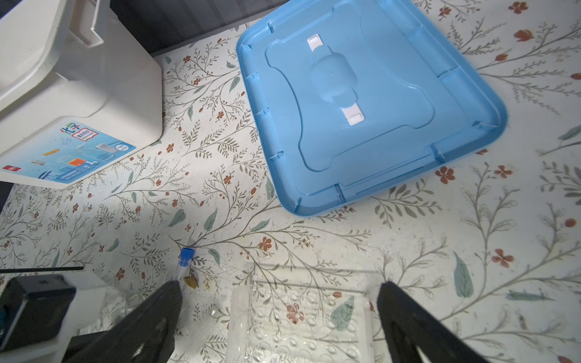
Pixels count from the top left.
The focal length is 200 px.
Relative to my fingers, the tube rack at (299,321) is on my right.
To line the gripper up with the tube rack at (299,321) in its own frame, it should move 2 cm to the right and 13 cm down.
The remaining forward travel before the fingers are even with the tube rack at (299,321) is 6 cm.
